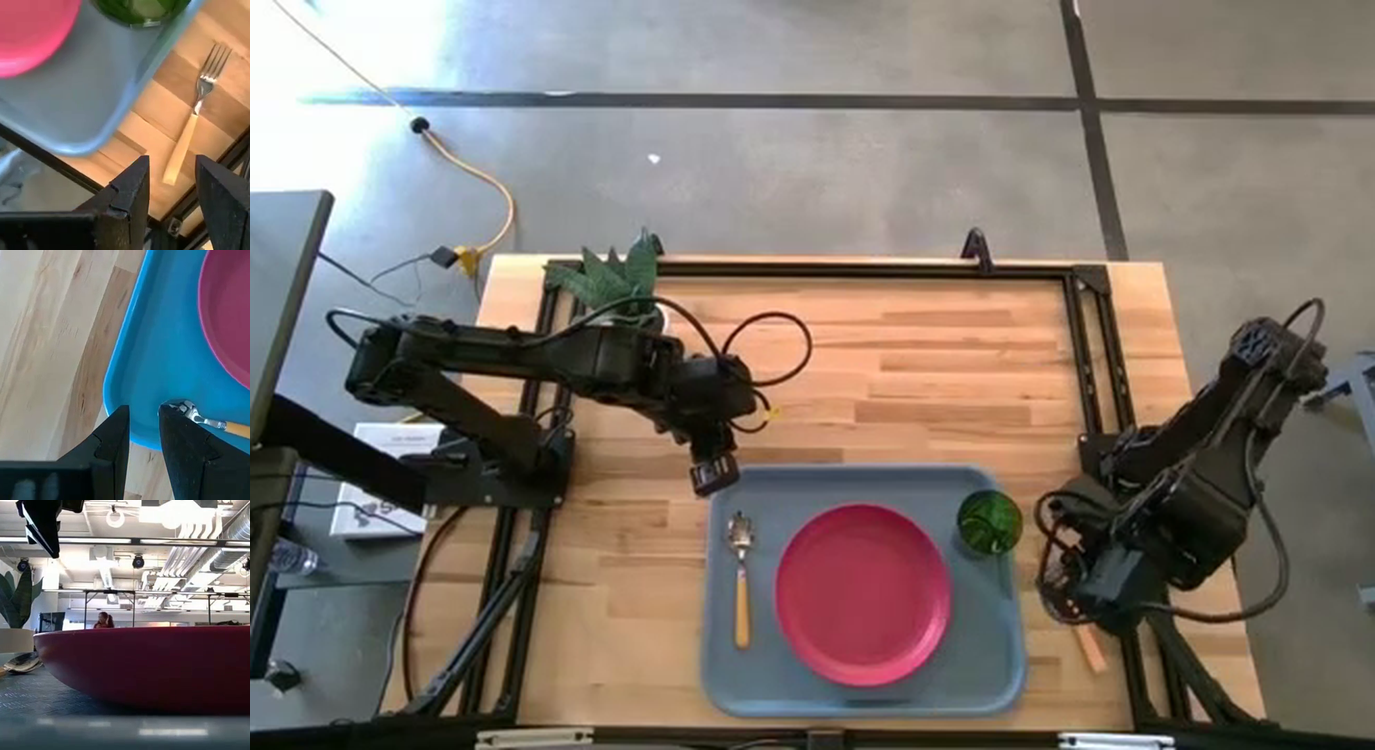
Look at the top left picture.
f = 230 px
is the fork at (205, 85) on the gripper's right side Yes
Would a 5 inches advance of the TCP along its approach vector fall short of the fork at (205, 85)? Yes
